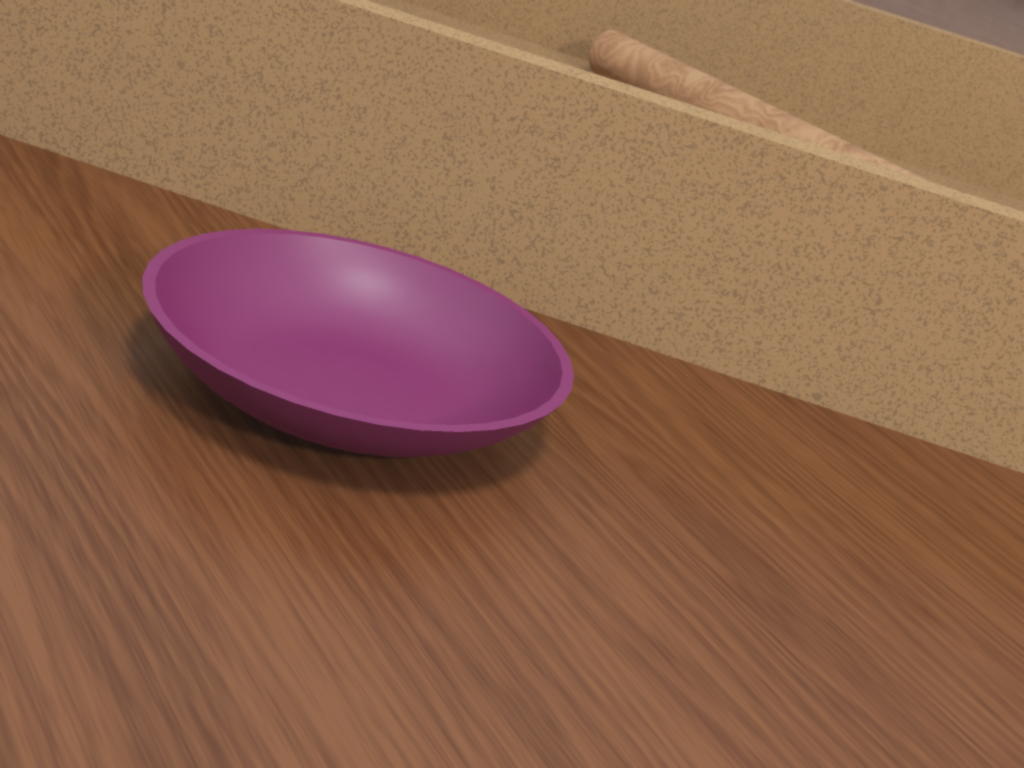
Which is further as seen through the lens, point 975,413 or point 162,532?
point 975,413

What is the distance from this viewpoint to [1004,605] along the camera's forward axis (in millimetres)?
375

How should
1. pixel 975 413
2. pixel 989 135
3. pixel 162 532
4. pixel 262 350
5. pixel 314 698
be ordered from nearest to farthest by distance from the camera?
1. pixel 314 698
2. pixel 162 532
3. pixel 262 350
4. pixel 975 413
5. pixel 989 135

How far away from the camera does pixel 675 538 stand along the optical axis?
1.175 feet

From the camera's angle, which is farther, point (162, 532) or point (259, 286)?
point (259, 286)

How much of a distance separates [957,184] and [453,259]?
42.9cm

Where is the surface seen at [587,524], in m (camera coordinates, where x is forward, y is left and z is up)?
(0.352, -0.018, -0.034)

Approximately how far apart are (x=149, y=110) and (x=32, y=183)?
44mm

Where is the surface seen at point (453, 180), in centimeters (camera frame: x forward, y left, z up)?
(45.5, 1.8, 6.3)

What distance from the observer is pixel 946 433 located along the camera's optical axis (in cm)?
45.8

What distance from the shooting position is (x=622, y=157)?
443 millimetres

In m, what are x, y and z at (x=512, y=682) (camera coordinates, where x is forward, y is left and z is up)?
(0.287, 0.000, -0.059)

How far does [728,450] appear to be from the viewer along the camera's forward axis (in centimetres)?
41.3

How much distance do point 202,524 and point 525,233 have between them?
0.18 metres

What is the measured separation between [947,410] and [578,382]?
0.394ft

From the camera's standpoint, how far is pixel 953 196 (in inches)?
17.10

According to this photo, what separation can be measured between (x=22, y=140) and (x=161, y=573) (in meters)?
0.24

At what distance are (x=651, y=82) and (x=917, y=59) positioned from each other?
0.15m

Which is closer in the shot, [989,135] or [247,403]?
[247,403]

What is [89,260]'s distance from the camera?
408mm

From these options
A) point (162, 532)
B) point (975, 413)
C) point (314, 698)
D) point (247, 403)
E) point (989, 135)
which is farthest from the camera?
point (989, 135)

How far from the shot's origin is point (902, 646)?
0.34 m

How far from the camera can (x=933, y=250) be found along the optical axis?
0.44 meters
